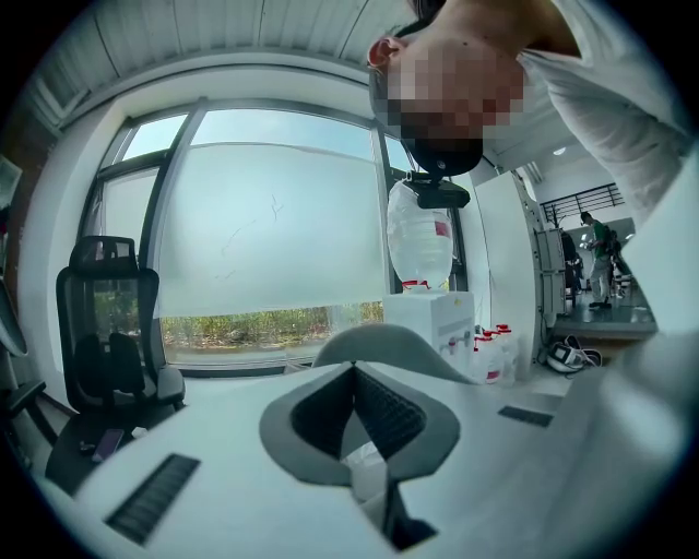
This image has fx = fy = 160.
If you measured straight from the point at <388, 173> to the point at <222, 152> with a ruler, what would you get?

Close to 128.7 centimetres.

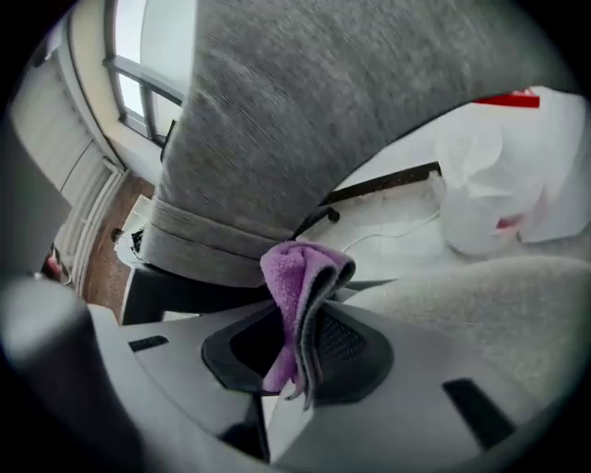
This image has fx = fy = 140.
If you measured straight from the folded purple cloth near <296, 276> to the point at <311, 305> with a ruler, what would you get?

Close to 2.3 centimetres.

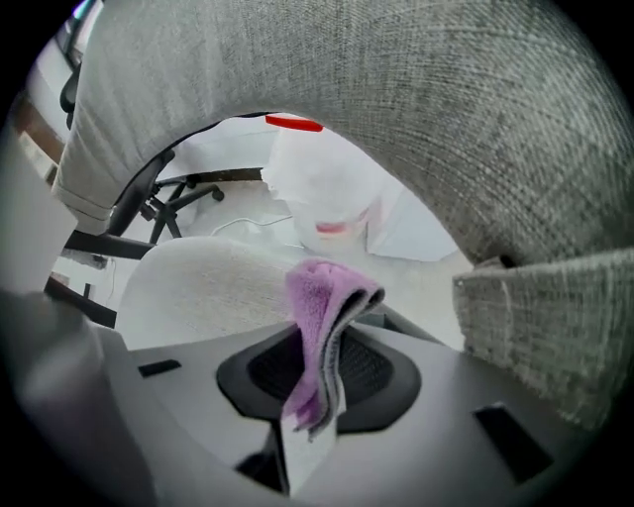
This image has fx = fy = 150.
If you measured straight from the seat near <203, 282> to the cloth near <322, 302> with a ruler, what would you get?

Close to 15.0 centimetres.

